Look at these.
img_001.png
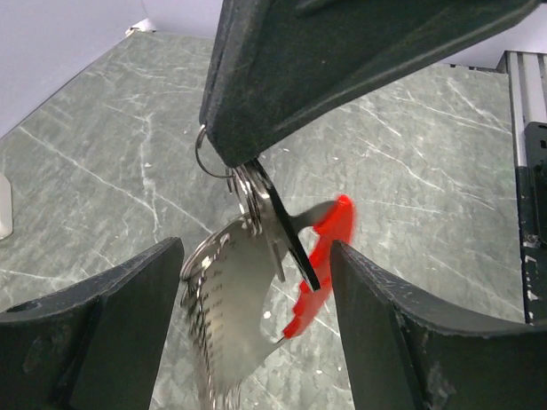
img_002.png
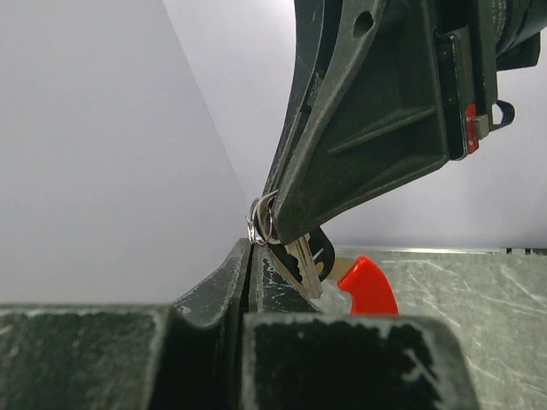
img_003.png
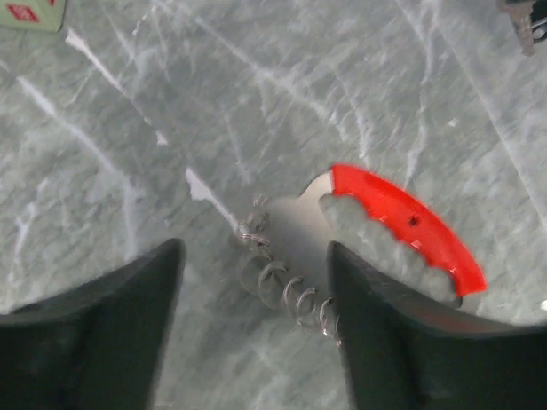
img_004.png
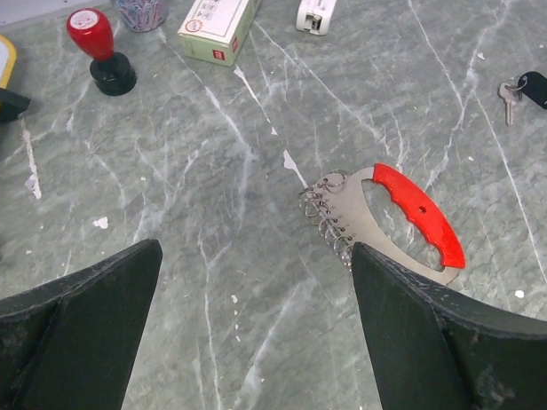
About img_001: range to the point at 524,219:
0.37m
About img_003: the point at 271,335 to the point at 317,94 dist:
0.15m
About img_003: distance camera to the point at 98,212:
0.19m
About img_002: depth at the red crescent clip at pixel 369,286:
0.17m
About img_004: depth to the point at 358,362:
0.27m
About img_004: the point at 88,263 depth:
0.29m
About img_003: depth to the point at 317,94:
0.23m
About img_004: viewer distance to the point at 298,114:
0.35m
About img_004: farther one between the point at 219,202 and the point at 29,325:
The point at 219,202
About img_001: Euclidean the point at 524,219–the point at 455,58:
0.36m
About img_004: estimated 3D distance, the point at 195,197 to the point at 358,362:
0.19m
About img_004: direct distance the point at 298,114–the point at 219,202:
0.12m
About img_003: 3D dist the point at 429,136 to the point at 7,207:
0.26m
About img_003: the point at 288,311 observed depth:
0.19m
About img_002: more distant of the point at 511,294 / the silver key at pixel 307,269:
The point at 511,294
